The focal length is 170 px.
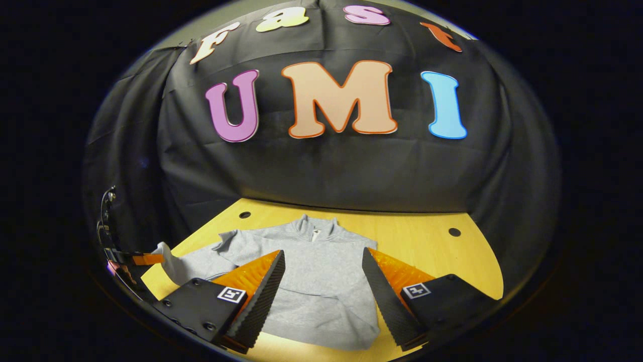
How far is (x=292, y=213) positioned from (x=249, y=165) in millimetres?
273

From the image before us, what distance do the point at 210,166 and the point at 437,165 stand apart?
925 mm

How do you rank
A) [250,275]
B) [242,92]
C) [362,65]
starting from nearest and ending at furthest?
[250,275]
[362,65]
[242,92]

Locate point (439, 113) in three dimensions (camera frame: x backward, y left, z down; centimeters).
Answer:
(-39.5, -40.9, -28.3)

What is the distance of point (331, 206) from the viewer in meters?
0.606

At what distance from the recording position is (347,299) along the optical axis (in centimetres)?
24.0

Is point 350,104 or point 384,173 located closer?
point 350,104

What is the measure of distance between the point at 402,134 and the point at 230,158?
25.98 inches

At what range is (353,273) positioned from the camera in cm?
32.6

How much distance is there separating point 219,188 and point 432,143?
908 mm

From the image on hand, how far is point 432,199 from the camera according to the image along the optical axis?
0.506m

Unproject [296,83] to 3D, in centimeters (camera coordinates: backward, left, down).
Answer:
(-42.3, 8.1, -37.7)

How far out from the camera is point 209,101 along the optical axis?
454 mm

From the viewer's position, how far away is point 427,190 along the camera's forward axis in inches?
19.57

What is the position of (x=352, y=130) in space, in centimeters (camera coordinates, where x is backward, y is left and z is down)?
(-47.7, -9.8, -19.8)

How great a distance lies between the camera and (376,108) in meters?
0.435

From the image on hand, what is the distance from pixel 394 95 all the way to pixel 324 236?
0.561 metres

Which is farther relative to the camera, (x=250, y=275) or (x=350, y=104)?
(x=350, y=104)

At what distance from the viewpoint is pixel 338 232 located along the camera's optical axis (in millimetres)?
489

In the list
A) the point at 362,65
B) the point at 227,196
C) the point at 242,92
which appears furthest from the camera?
the point at 227,196

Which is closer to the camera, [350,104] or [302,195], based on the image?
[350,104]

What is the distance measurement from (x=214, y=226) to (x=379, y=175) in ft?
2.140

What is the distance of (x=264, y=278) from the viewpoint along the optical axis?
0.290 feet
